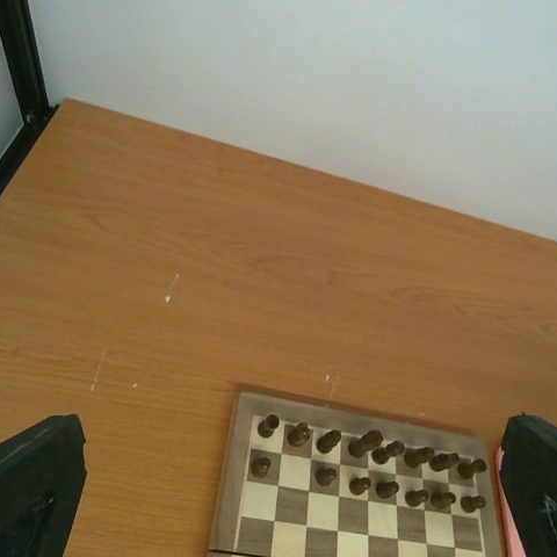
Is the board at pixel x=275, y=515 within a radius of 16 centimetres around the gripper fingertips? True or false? false
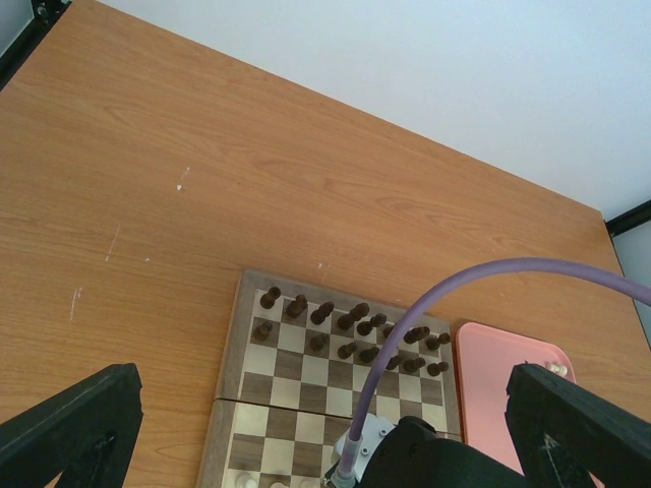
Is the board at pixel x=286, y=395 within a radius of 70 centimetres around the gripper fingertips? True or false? true
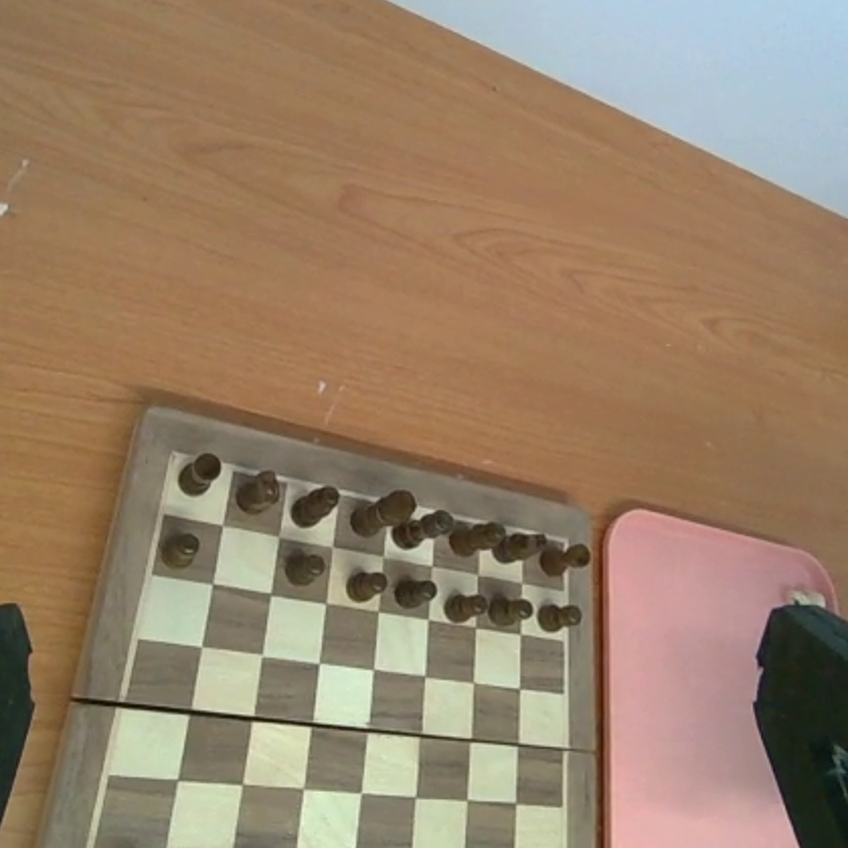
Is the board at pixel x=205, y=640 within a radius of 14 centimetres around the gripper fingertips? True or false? false
